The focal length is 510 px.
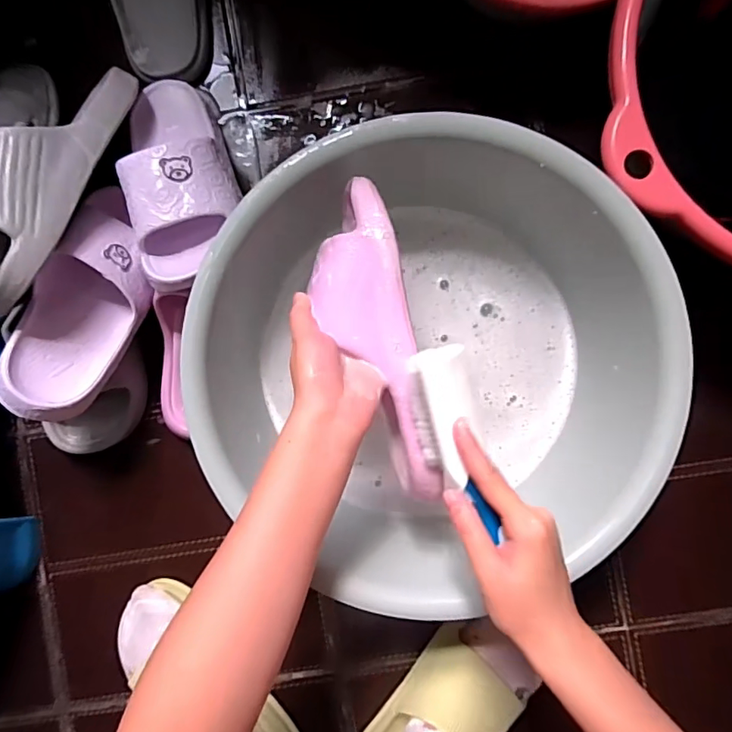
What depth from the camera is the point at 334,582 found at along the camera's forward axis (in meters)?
0.41

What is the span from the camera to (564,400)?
20.40 inches

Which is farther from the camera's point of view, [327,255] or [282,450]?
[327,255]

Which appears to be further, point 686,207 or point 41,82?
point 41,82

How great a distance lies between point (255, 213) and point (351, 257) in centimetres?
9.5

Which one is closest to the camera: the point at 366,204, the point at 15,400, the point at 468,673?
the point at 366,204

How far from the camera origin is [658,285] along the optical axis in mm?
403

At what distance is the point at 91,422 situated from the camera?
542 millimetres

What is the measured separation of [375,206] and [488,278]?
18.8 centimetres

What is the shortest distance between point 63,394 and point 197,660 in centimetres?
26.6

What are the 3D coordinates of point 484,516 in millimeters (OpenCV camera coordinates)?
(78, 99, 345)

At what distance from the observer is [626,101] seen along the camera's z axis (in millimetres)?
399

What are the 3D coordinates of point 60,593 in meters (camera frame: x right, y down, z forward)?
(-0.342, 0.252, 0.561)

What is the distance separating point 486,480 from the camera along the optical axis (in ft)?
1.09

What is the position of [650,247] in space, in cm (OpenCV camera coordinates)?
(21.9, -9.2, 39.8)

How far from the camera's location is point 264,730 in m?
0.54

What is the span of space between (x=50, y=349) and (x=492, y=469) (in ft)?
1.29

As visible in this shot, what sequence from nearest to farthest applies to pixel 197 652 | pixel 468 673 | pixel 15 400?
pixel 197 652 < pixel 15 400 < pixel 468 673

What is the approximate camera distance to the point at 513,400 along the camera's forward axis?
1.709 ft

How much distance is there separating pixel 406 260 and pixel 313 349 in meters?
0.21

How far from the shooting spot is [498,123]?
1.311ft

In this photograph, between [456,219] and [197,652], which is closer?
[197,652]
